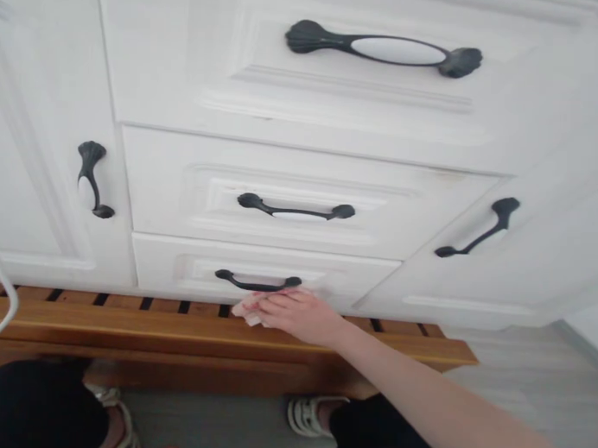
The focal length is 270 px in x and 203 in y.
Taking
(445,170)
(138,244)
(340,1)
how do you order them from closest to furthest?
(340,1) → (445,170) → (138,244)

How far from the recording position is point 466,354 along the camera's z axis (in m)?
0.681

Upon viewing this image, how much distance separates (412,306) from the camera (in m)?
0.607

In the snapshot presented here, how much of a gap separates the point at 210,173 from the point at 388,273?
36.1 centimetres

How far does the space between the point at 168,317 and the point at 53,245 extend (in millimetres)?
291

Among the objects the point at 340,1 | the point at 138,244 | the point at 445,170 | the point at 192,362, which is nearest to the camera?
the point at 340,1

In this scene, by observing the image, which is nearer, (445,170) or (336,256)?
(445,170)

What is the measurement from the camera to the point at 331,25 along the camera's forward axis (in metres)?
0.157

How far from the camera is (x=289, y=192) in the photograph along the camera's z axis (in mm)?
304

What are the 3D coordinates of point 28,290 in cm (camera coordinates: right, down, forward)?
(-53.5, 18.3, 47.9)

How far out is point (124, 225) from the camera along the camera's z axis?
0.331 meters

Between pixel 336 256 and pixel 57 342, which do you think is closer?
pixel 336 256

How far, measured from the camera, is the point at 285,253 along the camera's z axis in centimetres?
41.6

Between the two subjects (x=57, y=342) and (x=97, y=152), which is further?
(x=57, y=342)

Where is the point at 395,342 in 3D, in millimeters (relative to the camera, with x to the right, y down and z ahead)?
(181, 306, 654)

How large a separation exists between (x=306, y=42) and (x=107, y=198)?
297 mm

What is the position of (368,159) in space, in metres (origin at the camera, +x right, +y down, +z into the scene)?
(0.068, -0.087, 0.276)

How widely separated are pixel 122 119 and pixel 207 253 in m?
0.274

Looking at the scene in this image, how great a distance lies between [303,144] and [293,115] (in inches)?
1.58

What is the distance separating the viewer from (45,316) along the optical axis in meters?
0.464

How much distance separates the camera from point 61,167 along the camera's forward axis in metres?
0.242

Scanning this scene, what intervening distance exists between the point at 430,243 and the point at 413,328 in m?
0.398

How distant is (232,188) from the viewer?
0.288 m
